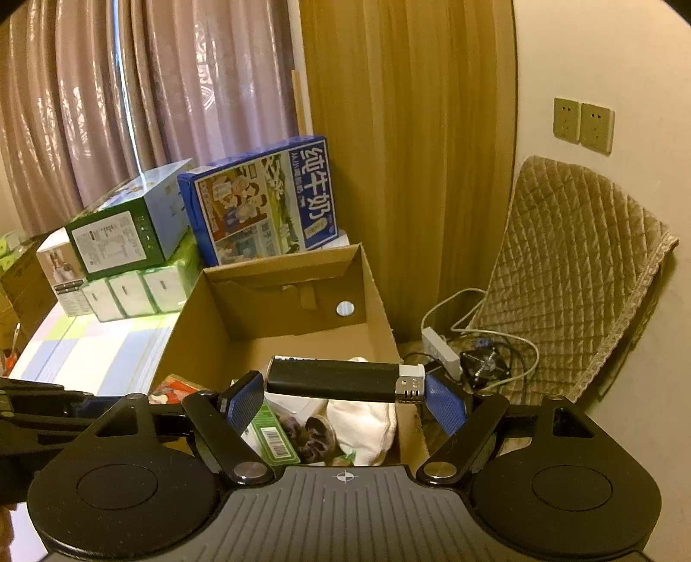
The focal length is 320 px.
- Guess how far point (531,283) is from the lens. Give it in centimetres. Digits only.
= 64.0
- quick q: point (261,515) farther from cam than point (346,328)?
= No.
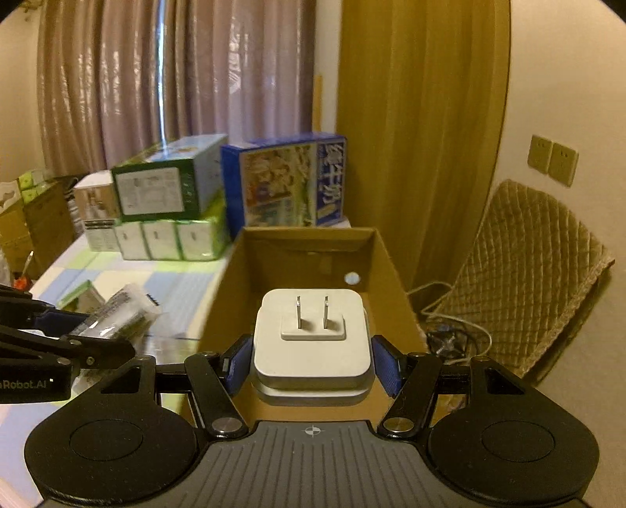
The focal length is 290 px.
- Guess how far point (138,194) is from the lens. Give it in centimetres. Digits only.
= 51.0
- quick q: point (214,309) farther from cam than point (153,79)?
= No.
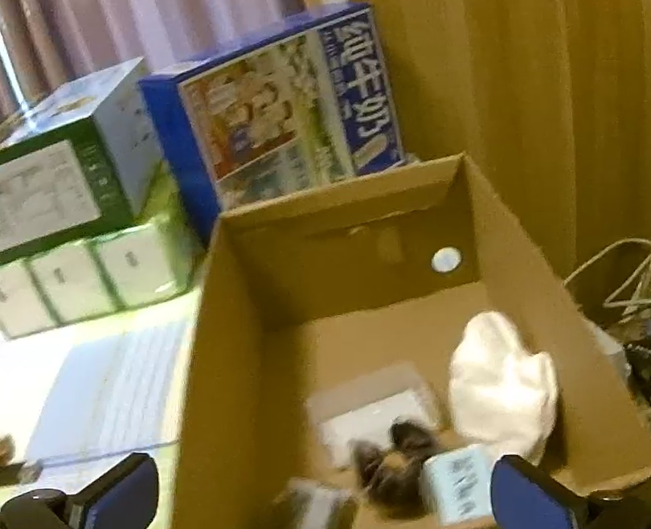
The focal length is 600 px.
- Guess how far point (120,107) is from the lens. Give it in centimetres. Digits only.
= 63.3
